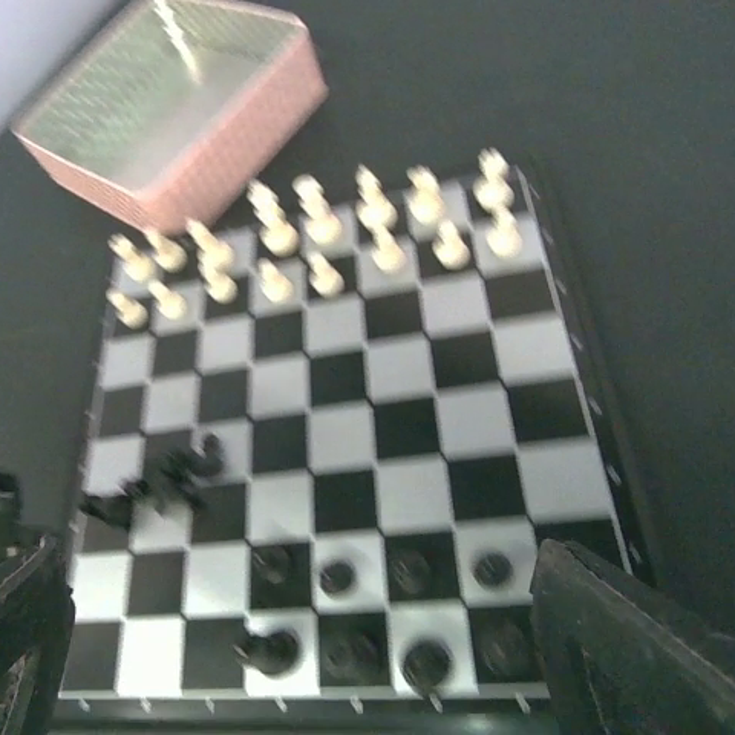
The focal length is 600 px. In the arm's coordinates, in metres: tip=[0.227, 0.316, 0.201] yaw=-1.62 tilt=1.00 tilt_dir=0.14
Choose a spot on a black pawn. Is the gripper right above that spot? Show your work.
Black pawn: pixel (427, 665)
Spot straight below the gripper: (419, 657)
Gap right in the picture ~ 0.002 m
Gap up in the picture ~ -0.002 m
Picture right, in the arm's axes = (cos(yaw), sin(yaw)) = (cos(-1.62), sin(-1.62)) = (-0.049, -0.999)
Picture up, in the arm's axes = (-sin(yaw), cos(yaw)) = (0.999, -0.049)
Move = gap right * picture right + gap up * picture up = 0.002 * (-0.049, -0.999) + (-0.002) * (0.999, -0.049) = (-0.002, -0.002) m
Target = tip + move = (0.227, 0.316) + (-0.002, -0.002) = (0.225, 0.314) m
Length of the move = sqrt((-0.002)**2 + (-0.002)**2) = 0.003 m
Lined up (within 0.02 m)? 0.003 < 0.02, so yes
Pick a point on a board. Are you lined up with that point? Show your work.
Board: pixel (420, 412)
Spot straight below the gripper: (419, 657)
Gap right in the picture ~ 0.011 m
Gap up in the picture ~ 0.107 m
Picture right, in the arm's axes = (cos(yaw), sin(yaw)) = (cos(-1.62), sin(-1.62)) = (-0.049, -0.999)
Picture up, in the arm's axes = (-sin(yaw), cos(yaw)) = (0.999, -0.049)
Move = gap right * picture right + gap up * picture up = 0.011 * (-0.049, -0.999) + 0.107 * (0.999, -0.049) = (0.106, -0.016) m
Target = tip + move = (0.227, 0.316) + (0.106, -0.016) = (0.333, 0.300) m
Length of the move = sqrt(0.106**2 + (-0.016)**2) = 0.107 m
Lined up (within 0.02 m)? 0.107 >= 0.02, so no
